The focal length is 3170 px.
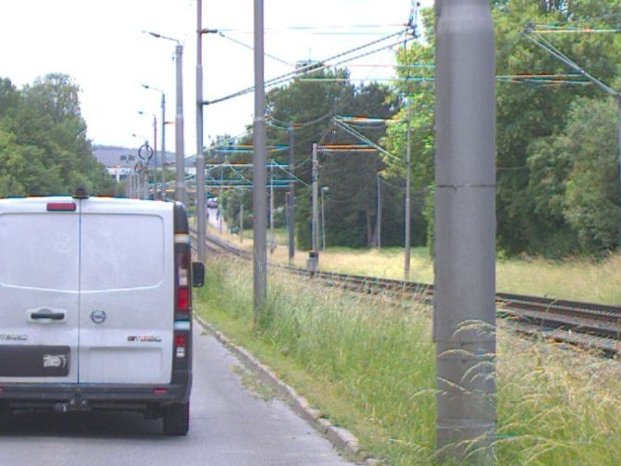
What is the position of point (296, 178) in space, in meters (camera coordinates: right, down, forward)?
(-0.23, -0.90, 52.54)

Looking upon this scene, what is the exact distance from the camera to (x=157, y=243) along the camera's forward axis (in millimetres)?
24852

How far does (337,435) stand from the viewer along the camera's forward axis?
87.0 ft

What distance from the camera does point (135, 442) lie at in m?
25.6

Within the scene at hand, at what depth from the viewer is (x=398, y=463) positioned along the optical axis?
2277 cm

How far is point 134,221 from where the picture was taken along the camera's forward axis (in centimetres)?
2487

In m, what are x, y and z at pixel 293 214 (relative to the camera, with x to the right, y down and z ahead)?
(-0.27, -0.30, 52.55)

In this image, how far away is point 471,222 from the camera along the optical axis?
2192 cm

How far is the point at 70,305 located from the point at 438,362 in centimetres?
395

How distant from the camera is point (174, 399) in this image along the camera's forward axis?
24314 mm

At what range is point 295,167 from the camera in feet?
172

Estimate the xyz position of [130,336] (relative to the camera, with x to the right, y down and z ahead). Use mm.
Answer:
(-1405, 807, 24763)

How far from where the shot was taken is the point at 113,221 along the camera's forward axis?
24.8 m
